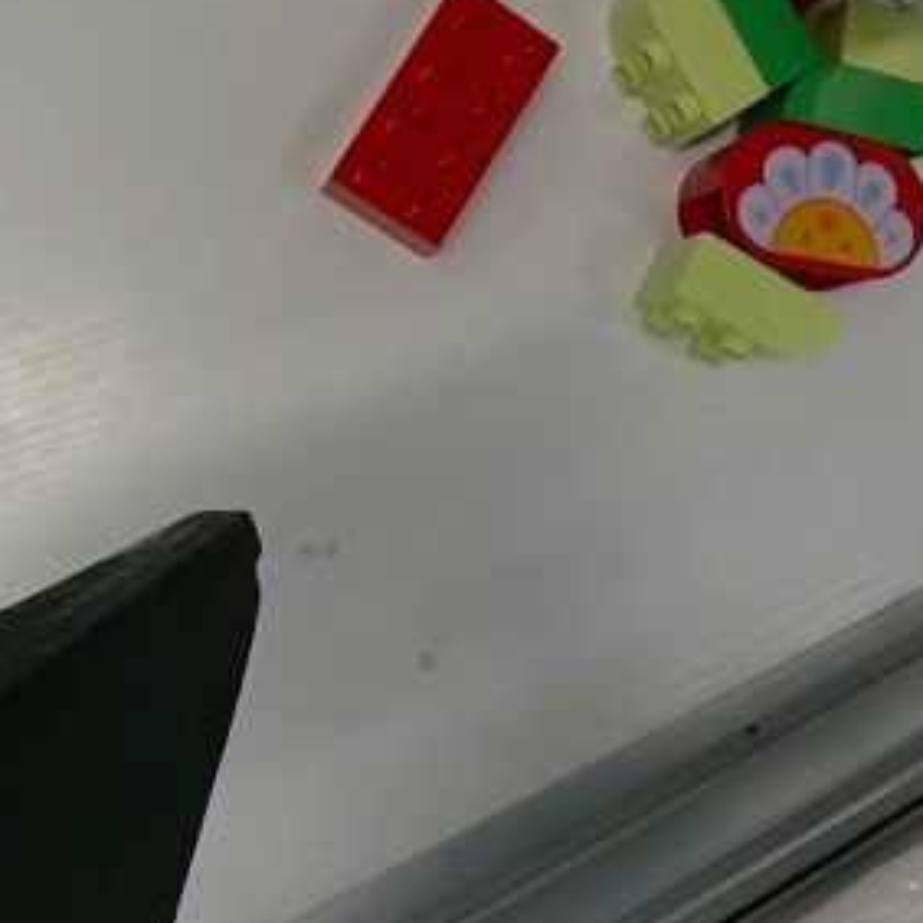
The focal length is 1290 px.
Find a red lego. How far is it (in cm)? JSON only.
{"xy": [420, 158], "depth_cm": 31.8}
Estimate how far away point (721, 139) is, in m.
0.368
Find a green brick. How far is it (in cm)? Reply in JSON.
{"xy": [760, 11], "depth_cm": 34.2}
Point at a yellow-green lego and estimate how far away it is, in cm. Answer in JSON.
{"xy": [682, 54], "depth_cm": 33.4}
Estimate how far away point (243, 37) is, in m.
0.321
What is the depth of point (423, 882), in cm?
33.2
